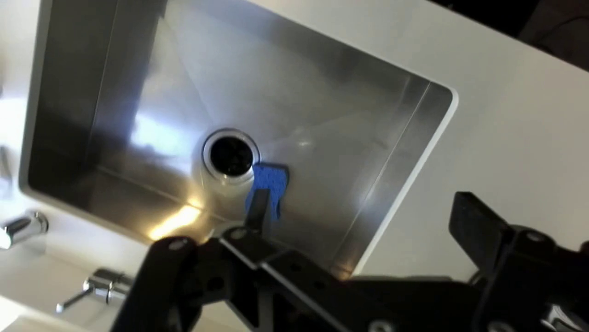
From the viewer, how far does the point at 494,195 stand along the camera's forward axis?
46.9 cm

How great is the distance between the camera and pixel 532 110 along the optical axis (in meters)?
0.429

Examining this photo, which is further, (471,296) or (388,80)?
(388,80)

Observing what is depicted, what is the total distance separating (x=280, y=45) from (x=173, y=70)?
21.4 cm

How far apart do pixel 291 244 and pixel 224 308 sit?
20.2 centimetres

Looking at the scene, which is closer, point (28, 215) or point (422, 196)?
point (422, 196)

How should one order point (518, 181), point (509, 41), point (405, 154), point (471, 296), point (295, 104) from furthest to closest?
point (295, 104) > point (405, 154) > point (518, 181) > point (509, 41) > point (471, 296)

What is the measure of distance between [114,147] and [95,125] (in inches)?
2.25

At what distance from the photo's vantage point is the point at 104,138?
709 mm

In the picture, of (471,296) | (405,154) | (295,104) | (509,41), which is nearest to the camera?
(471,296)

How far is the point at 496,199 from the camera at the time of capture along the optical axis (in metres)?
0.471

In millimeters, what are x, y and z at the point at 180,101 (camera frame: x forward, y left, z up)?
(665, 229, 129)

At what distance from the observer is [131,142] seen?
0.706 metres

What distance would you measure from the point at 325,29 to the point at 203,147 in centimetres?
37.2

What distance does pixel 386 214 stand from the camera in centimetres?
50.6

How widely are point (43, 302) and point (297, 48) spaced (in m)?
0.566

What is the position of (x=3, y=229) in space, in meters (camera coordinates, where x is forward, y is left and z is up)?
(0.526, 0.457, -0.096)

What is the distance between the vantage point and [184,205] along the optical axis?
28.76 inches

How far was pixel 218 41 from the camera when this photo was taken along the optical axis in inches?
24.27

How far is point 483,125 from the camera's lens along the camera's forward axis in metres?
0.442

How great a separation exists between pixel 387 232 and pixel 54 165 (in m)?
0.592

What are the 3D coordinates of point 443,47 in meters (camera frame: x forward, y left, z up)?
(0.417, -0.181, 0.148)

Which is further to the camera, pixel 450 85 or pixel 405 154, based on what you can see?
pixel 405 154
